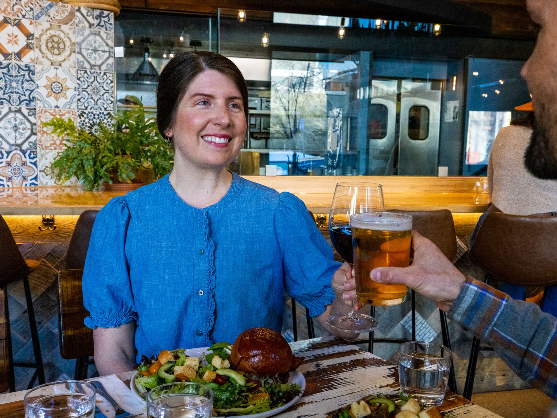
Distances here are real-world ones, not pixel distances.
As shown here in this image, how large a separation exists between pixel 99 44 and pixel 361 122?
8.04 feet

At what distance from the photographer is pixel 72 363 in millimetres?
2846

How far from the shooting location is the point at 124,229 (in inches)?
57.3

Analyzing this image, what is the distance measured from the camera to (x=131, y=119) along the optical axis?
10.8ft

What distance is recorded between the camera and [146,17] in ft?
16.0

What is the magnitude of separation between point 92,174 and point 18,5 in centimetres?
142

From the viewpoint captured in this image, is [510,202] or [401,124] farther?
[401,124]

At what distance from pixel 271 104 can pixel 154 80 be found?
3.79 feet

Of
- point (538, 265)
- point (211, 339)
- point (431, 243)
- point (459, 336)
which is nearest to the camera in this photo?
point (431, 243)

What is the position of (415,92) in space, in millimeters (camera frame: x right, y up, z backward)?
(1363, 1157, -5101)

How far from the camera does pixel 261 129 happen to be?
4767 millimetres

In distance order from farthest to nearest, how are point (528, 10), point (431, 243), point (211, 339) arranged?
point (211, 339), point (431, 243), point (528, 10)

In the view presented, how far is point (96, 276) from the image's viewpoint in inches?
55.7

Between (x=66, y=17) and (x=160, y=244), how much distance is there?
2.87m

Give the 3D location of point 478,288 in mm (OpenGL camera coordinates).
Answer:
(379, -151, -964)

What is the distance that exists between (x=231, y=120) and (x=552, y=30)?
1001 mm

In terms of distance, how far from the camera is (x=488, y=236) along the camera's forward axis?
2.57m

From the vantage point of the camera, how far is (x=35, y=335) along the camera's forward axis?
254cm

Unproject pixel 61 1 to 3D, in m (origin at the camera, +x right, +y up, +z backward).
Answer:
(-1.50, 1.43, -3.59)

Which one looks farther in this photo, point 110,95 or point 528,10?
point 110,95

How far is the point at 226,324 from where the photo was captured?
4.77 ft

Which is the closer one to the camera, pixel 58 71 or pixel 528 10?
pixel 528 10

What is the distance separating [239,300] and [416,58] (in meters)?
4.30
